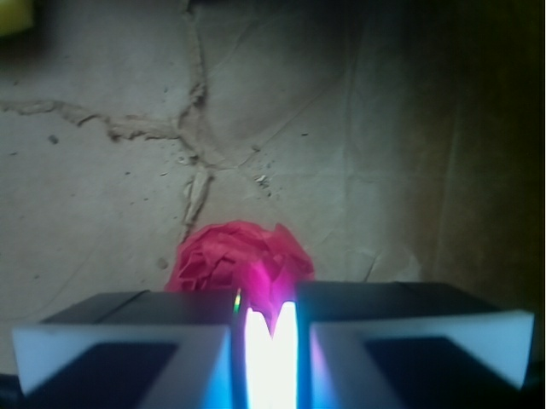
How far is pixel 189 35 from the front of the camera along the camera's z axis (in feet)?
0.273

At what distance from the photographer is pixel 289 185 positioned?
9.3 cm

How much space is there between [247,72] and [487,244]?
0.083 meters

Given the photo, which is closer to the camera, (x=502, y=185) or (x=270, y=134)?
(x=502, y=185)

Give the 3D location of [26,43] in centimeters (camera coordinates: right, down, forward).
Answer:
(-7.0, -5.0, 7.6)

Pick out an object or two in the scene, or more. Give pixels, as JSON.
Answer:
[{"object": "red paper", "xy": [241, 262]}]

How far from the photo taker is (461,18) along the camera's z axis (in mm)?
69

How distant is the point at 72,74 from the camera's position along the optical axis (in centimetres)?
7.9

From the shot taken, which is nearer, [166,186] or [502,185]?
[502,185]

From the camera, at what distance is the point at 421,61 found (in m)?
0.081

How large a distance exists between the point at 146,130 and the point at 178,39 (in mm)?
30

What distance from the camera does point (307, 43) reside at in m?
0.088

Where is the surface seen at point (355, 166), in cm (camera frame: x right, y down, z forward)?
(3.2, -1.4, 9.3)

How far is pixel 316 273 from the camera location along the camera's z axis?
0.320 ft

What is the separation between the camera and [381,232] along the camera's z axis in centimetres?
9.3

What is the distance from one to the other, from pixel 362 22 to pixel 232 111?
5.1 centimetres

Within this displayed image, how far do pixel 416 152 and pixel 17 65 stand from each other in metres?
0.124
